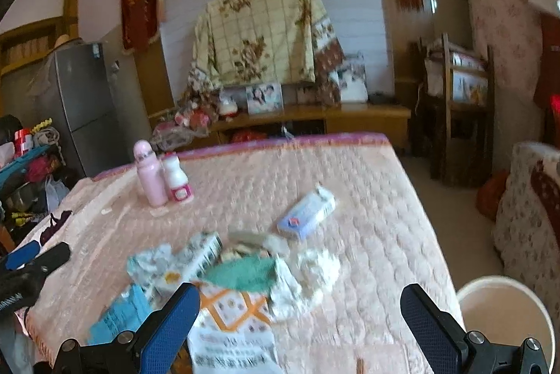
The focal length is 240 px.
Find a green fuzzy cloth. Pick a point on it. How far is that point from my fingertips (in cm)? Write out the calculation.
Where the fingertips would meet: at (298, 284), depth ≈ 12.9 cm
Green fuzzy cloth: at (252, 274), depth ≈ 27.2 cm
Ahead = object depth − fingertip depth = 27.2 − 12.9 = 14.3 cm
Right of the fingertips ≈ -5.3 cm
Down from the fingertips ≈ 2.9 cm
Total distance = √(ahead² + right² + down²) = √(14.3² + (-5.3)² + 2.9²) = 15.5 cm
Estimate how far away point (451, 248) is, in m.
0.861
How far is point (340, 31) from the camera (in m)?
1.245
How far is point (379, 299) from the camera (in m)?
0.262
